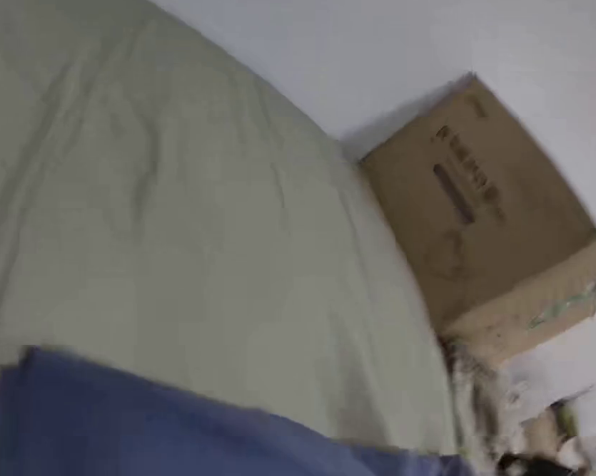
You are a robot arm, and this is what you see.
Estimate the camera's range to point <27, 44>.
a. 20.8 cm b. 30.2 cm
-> b. 30.2 cm
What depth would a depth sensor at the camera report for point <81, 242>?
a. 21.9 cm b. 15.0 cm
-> a. 21.9 cm
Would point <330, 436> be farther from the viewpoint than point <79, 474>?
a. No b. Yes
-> b. Yes
